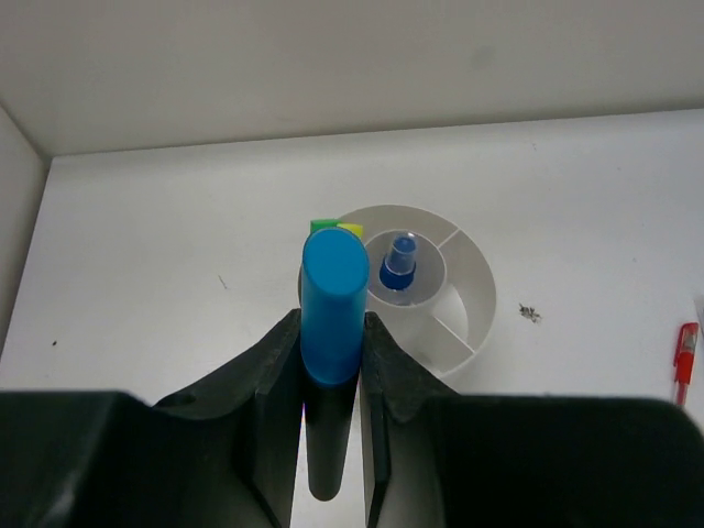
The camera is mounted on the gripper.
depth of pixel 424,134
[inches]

20.8 inches

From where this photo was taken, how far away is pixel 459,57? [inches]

18.1 inches

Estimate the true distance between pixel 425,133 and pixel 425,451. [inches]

21.1 inches

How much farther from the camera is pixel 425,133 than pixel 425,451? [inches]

19.5 inches

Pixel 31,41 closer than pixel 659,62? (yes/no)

yes

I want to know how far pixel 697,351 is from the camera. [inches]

15.5 inches

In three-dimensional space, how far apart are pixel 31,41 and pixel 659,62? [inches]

26.2 inches

